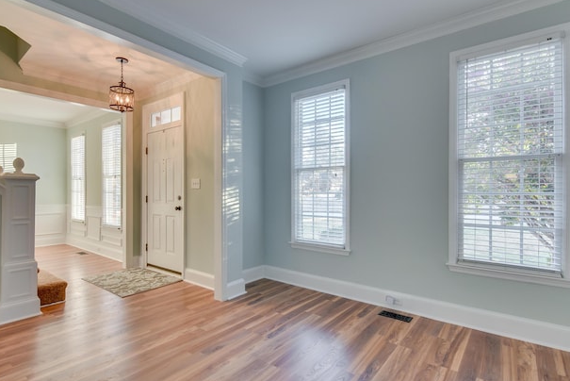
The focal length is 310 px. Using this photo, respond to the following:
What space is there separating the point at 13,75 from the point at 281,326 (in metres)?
4.32

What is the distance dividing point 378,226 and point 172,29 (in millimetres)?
2813

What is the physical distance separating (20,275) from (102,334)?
109cm

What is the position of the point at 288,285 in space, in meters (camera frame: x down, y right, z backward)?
(1.23, 0.05, -3.96)

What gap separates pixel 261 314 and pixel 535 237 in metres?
2.49

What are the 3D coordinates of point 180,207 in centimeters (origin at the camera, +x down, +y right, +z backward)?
(25, -146, -431)

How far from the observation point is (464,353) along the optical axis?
2294 mm

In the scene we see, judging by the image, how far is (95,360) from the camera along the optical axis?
2.23m

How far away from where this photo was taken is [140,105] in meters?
5.01

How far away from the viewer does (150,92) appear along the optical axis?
4.81m

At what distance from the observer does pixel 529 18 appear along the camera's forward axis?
2473 millimetres

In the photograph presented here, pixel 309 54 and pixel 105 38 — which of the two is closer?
pixel 105 38

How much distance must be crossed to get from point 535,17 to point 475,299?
240cm

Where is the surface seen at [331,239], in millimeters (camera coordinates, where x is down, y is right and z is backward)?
(581, 554, -3653)

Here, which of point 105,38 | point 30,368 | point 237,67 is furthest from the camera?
point 237,67

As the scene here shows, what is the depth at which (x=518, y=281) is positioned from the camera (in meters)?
2.49

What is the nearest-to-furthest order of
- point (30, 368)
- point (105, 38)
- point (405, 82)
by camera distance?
point (30, 368) < point (105, 38) < point (405, 82)

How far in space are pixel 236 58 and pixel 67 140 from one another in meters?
5.79

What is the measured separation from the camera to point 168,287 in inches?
155

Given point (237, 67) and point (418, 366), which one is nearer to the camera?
point (418, 366)

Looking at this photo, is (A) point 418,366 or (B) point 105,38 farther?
(B) point 105,38

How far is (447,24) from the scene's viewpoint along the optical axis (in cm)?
279

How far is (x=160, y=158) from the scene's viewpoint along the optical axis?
15.2 ft
